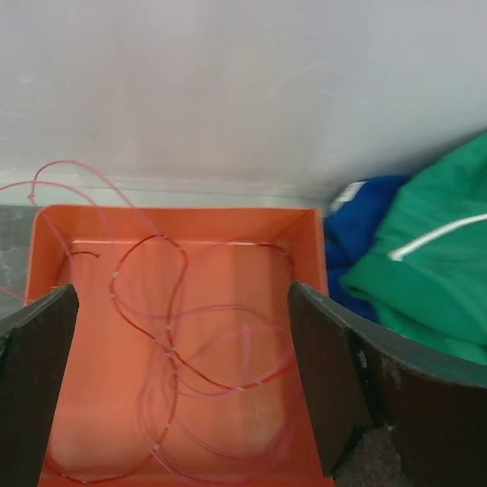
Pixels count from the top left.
Query: how far to the green garment @ (434, 288) from the fingertips
I need it in cm. Format: JSON
Result: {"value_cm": 17.2}
Query: left or right of the jaws: the orange box @ (97, 441)
Format: JSON
Result: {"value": "left"}
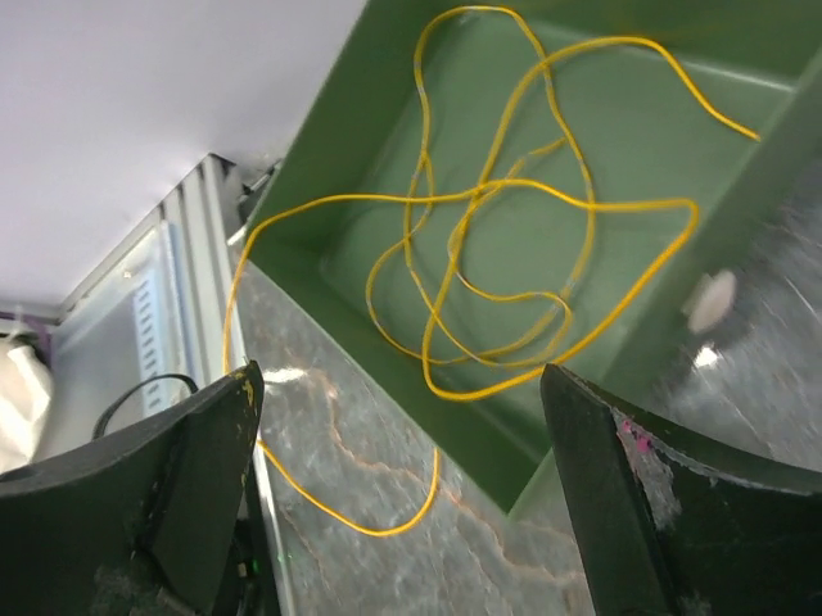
Query: how far to the green tray @ (651, 146) from the fingertips
I need it in cm. Format: JSON
Result: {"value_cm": 15.0}
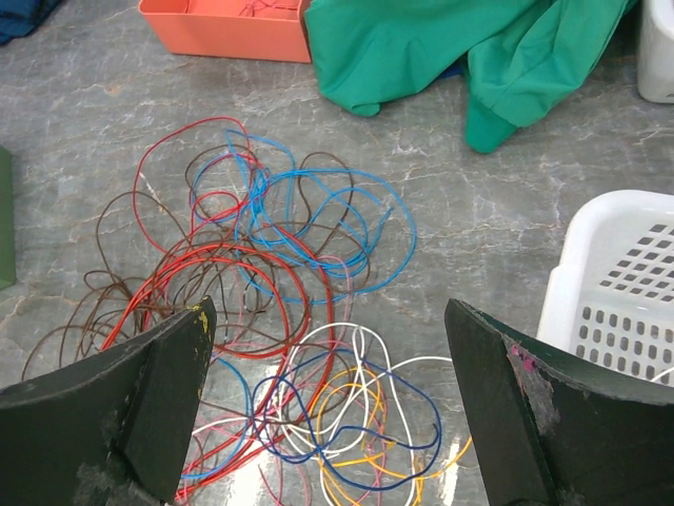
Query: how far to the orange box @ (233, 28) from the fingertips
I need it in cm. Format: JSON
Result: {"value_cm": 40.6}
